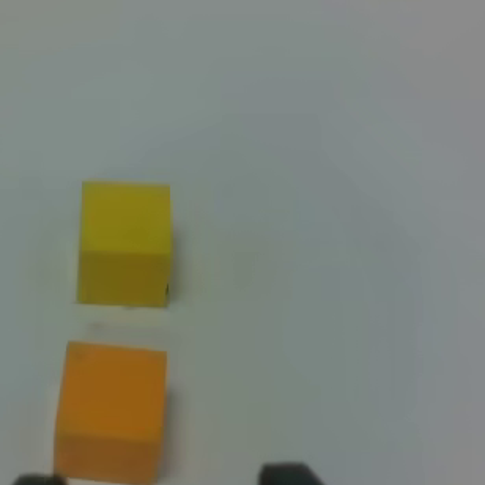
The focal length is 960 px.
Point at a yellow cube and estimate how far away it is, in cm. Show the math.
Pixel: (125, 244)
Edge pixels: (123, 306), (129, 183)
Size in pixels = √((129 − 123)² + (306 − 183)²) = 123 px
Actual size ≈ 5.6 cm
Distance = focal length × actual size ÷ size in pixels = 960 × 5.6 ÷ 123 = 43.7 cm
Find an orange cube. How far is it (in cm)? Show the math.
Pixel: (111, 413)
Edge pixels: (104, 481), (117, 347)
Size in pixels = √((117 − 104)² + (481 − 347)²) = 135 px
Actual size ≈ 5.4 cm
Distance = focal length × actual size ÷ size in pixels = 960 × 5.4 ÷ 135 = 38.4 cm
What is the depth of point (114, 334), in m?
0.434
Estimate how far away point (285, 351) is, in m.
0.434
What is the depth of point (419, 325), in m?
0.448
